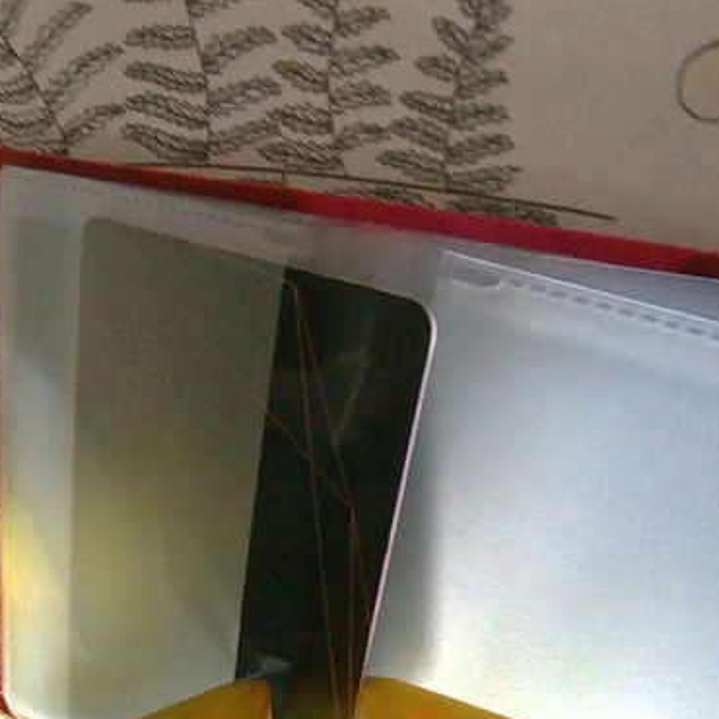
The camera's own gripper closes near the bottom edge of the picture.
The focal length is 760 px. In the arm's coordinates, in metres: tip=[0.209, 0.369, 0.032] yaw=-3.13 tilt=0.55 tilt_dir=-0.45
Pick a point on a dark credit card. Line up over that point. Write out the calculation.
Dark credit card: pixel (337, 451)
Going straight down, the gripper lands at: (323, 705)
Offset right in the picture ≈ 0.002 m
Offset up in the picture ≈ 0.033 m
Picture right, in the arm's axes = (cos(yaw), sin(yaw)) = (cos(-3.13), sin(-3.13)) = (-1.000, -0.012)
Picture up, in the arm's axes = (-sin(yaw), cos(yaw)) = (0.012, -1.000)
Move = offset right * picture right + offset up * picture up = 0.002 * (-1.000, -0.012) + 0.033 * (0.012, -1.000) = (-0.002, -0.033) m
Goal = tip + move = (0.209, 0.369) + (-0.002, -0.033) = (0.207, 0.336) m
Distance to move = sqrt((-0.002)^2 + (-0.033)^2) = 0.033 m
Already lined up (within 0.02 m)? 0.033 >= 0.02, so no
